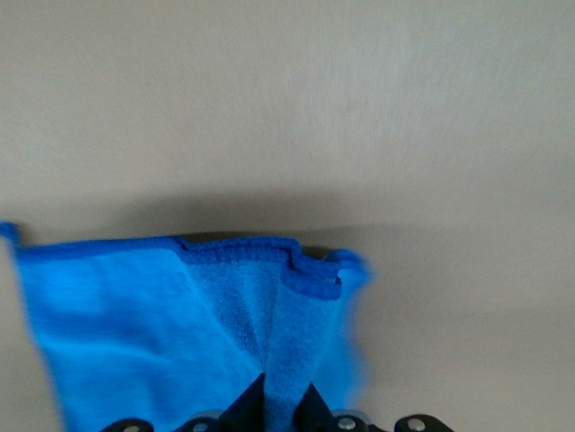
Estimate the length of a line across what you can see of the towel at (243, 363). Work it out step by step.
Real span ≈ 15.8 cm
Opposite edges: (42, 353), (362, 370)
Span in the image = √((362 - 42)² + (370 - 353)²) = 320 px
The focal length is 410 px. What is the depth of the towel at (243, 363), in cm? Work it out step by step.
Depth = focal length · real span / span in the image = 410 · 15.8 / 320 = 20.2 cm
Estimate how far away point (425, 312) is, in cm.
20.3
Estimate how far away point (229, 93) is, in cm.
18.0
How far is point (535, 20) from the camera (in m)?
0.171
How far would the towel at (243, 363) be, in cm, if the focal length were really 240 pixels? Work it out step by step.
Depth = focal length · real span / span in the image = 240 · 15.8 / 320 = 11.8 cm
